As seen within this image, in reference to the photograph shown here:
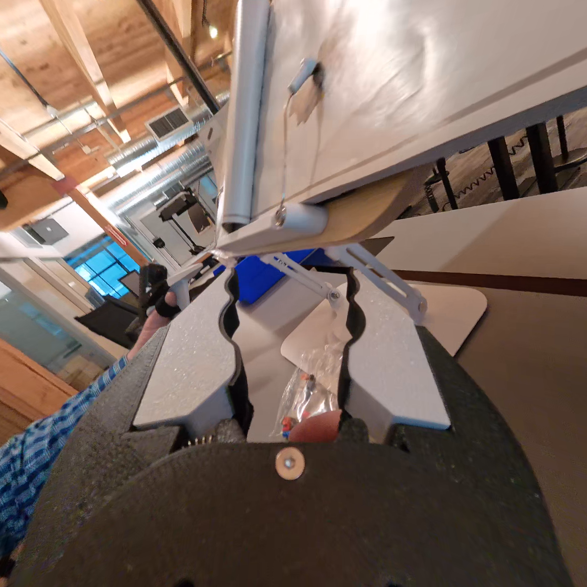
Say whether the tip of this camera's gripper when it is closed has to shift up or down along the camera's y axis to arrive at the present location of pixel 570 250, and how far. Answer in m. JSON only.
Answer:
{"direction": "up", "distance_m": 0.024}

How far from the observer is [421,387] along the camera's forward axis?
0.227ft

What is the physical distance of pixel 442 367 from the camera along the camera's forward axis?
7.5cm

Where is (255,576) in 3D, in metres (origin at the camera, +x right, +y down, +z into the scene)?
(-0.006, 0.042, 0.037)

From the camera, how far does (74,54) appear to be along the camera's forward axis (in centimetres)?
265.0

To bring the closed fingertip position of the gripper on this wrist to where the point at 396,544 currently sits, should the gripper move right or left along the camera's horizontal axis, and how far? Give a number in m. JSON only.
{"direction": "right", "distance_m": 0.016}

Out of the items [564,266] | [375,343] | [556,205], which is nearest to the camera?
[375,343]

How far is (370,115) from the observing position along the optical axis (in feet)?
0.32

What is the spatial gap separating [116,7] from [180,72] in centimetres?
110.2

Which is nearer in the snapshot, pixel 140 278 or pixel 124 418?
pixel 124 418

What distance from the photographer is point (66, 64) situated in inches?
115.83

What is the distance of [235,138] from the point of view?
0.717 feet

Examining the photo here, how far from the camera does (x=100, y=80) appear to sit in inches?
115.28

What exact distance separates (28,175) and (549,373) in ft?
20.38

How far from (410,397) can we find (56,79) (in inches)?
194.49

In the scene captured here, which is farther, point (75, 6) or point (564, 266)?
point (75, 6)

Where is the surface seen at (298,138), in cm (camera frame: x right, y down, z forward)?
(0.3, -9.4, 15.0)

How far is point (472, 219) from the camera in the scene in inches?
13.95

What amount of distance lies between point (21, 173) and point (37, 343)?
283.5 cm

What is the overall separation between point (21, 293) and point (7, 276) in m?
0.27

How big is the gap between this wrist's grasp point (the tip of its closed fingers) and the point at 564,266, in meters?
0.24

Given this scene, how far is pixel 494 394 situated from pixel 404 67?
0.20 meters

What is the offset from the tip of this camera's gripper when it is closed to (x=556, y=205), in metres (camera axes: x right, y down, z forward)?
(0.297, -0.084, 0.126)

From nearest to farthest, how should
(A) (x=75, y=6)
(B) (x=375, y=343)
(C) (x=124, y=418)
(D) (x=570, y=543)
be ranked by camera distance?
1. (C) (x=124, y=418)
2. (B) (x=375, y=343)
3. (D) (x=570, y=543)
4. (A) (x=75, y=6)

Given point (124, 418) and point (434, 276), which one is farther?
point (434, 276)

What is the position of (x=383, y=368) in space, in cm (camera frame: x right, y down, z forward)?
(2.7, 2.3, 7.5)

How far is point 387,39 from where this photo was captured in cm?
9.4
